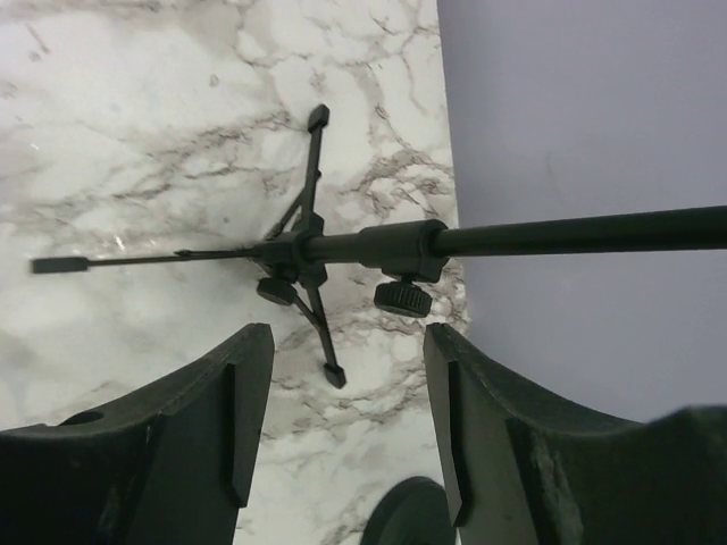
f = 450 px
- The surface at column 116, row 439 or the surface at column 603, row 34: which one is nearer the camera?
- the surface at column 116, row 439
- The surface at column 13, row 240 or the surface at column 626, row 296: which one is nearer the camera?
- the surface at column 13, row 240
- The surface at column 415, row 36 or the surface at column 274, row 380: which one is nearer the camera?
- the surface at column 274, row 380
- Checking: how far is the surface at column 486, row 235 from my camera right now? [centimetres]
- 14.8 cm
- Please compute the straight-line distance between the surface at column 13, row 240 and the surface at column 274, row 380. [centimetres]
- 16.5 cm
